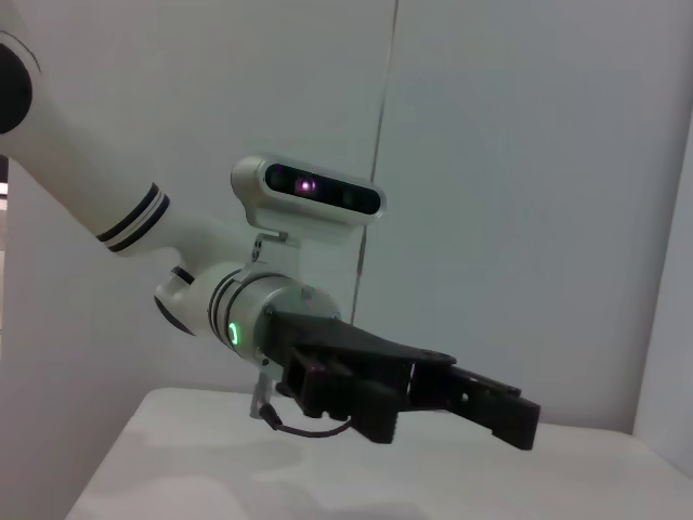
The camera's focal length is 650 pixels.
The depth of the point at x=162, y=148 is 27.6in.
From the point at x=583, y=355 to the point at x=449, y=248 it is 8.2in.
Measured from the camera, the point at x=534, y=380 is 31.0in away.
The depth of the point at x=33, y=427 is 29.0in.
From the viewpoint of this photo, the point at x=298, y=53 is 27.5in away.
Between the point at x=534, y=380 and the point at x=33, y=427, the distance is 22.7in.
